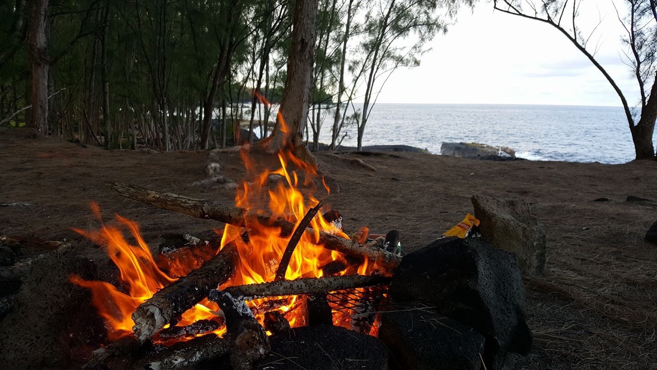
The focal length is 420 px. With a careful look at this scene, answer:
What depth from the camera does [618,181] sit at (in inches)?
429

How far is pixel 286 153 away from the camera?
372 inches

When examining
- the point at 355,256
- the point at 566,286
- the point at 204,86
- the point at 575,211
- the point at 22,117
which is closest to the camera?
the point at 355,256

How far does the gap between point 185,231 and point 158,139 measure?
1291 centimetres

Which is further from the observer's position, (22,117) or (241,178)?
(22,117)

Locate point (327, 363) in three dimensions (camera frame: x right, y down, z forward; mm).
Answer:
(-5, 833, 1973)

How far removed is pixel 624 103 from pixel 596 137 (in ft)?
153

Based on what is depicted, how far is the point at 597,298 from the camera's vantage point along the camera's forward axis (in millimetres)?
3564

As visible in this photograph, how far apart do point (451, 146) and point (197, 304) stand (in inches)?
1272

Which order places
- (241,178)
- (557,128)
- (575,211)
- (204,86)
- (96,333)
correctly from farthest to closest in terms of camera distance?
(557,128), (204,86), (241,178), (575,211), (96,333)

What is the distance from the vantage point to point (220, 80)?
13.4 meters

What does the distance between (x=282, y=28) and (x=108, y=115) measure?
24.1 ft

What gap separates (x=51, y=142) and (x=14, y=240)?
29.3ft

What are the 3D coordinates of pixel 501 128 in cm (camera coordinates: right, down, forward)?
(3160, -1031, 7719)

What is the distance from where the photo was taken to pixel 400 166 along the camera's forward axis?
1261cm

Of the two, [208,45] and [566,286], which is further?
[208,45]

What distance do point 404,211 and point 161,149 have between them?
12098 millimetres

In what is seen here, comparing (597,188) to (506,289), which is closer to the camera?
(506,289)

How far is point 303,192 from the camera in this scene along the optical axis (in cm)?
803

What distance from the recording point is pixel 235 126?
20594 mm

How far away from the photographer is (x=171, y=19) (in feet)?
48.5

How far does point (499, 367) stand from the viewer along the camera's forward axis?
7.73 ft

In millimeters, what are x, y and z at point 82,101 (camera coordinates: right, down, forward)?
(-10049, -3406, 17250)
